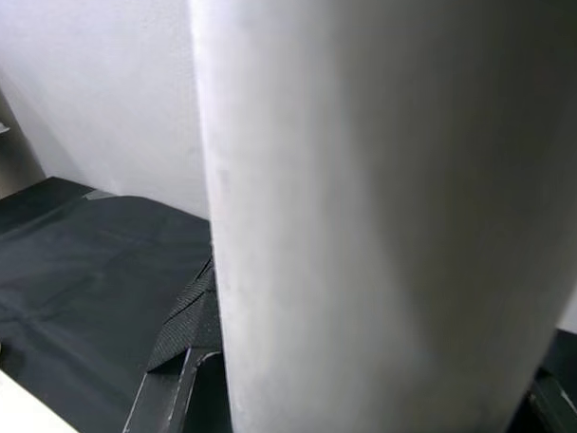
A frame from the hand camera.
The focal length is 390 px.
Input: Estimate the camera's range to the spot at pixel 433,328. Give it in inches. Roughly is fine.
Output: about 2 in
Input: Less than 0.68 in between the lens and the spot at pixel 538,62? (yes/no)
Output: no
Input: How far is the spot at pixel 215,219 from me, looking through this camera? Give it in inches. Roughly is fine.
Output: about 2 in
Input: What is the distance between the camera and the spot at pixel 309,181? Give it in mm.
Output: about 41 mm
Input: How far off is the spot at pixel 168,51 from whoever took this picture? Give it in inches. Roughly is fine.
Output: about 16 in
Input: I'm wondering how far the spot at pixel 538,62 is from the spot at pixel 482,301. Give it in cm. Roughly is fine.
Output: about 3 cm
